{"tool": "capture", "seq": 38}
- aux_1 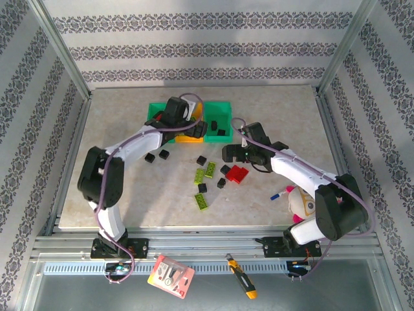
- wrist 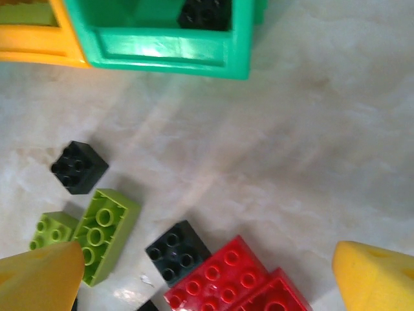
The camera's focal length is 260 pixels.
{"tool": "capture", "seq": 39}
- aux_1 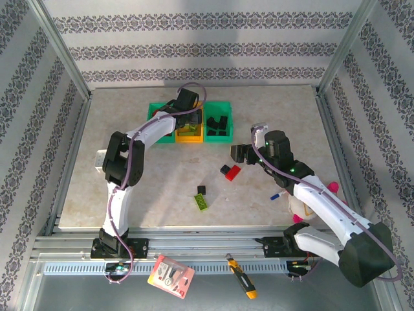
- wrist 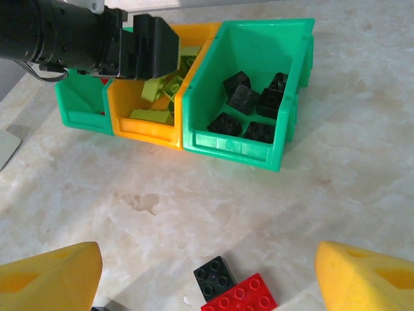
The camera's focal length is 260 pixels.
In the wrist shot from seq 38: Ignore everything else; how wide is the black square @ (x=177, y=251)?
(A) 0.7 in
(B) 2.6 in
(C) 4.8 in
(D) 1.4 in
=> D
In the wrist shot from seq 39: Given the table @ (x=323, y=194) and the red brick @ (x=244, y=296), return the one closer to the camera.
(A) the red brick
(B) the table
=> A
